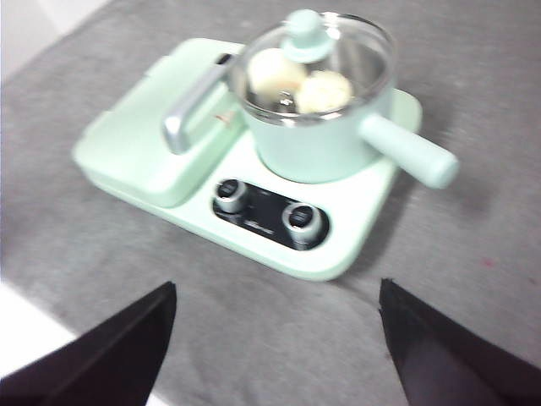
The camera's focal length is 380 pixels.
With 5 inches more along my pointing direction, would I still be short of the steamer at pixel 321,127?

Yes.

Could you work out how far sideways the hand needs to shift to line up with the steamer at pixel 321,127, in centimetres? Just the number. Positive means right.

+3.8

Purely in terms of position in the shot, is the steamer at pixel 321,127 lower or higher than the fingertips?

Higher.

